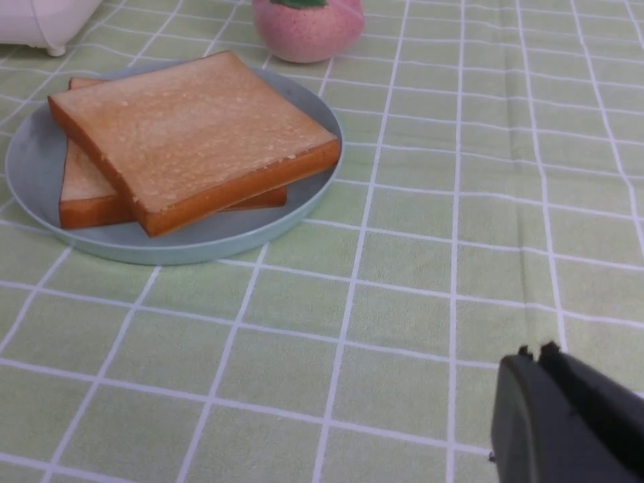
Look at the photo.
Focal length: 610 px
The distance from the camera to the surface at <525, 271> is 0.31 m.
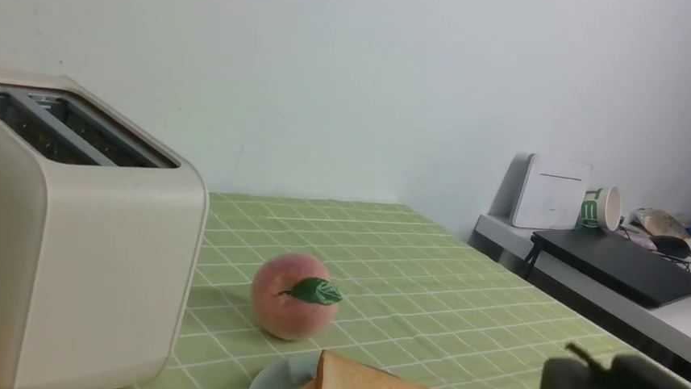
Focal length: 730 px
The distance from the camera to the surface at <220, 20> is 0.85 m.
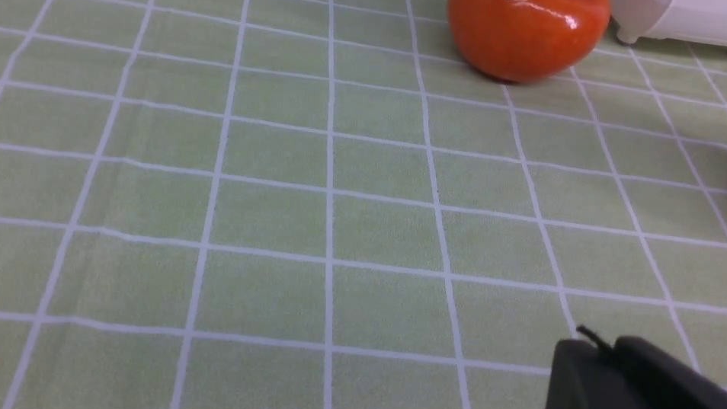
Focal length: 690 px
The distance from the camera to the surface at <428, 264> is 0.28 m.
